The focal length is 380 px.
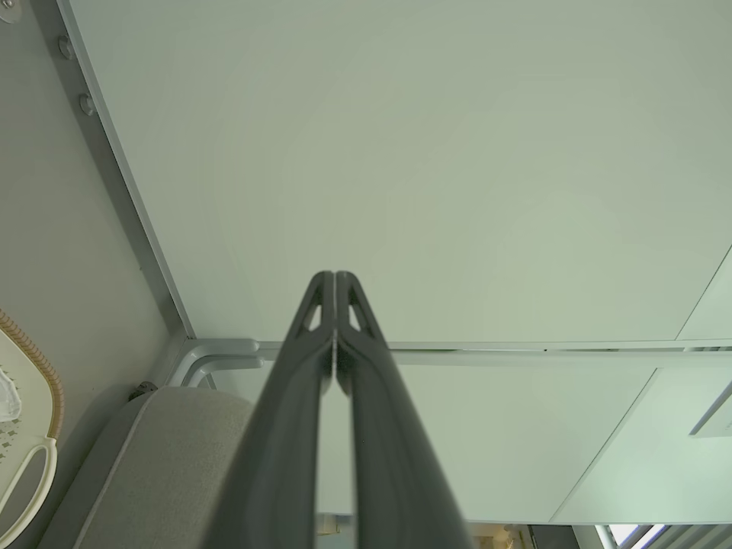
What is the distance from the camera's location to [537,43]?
1.712ft

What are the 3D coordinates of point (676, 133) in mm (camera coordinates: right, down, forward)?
(476, -216, 598)

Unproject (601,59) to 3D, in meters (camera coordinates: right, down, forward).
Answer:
(0.329, -0.300, 0.535)

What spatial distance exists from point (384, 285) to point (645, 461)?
1064 millimetres

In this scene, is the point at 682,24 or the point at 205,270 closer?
the point at 682,24

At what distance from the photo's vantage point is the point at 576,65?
53.9cm

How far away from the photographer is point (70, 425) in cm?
57.7

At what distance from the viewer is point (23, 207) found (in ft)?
1.587

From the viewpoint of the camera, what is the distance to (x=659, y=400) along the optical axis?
1007mm

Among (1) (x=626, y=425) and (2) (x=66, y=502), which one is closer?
(2) (x=66, y=502)

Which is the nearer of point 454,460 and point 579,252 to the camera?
point 579,252

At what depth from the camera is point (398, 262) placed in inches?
30.01

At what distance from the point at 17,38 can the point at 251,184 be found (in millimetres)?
404

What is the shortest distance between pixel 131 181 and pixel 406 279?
568 mm

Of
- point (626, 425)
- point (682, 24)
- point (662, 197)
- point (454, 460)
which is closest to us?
point (682, 24)

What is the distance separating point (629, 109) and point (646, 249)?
0.935ft

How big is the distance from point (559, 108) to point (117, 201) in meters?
0.807

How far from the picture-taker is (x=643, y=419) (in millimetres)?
1064

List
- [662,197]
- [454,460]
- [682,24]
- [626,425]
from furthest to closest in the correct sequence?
[454,460], [626,425], [662,197], [682,24]

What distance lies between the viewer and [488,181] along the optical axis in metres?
0.652

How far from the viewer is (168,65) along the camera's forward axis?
20.72 inches

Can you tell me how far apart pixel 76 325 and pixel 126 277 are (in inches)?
6.37

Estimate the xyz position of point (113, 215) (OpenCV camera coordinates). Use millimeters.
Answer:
(-503, -118, 687)
